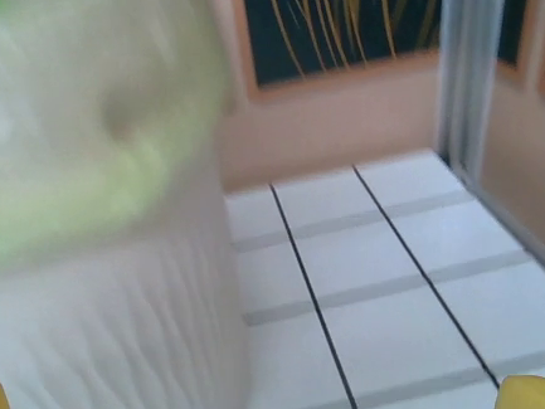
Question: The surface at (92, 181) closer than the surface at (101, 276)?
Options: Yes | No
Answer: Yes

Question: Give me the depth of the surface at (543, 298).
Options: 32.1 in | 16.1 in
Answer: 16.1 in

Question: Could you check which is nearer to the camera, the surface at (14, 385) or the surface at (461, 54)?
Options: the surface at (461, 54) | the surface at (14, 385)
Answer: the surface at (14, 385)

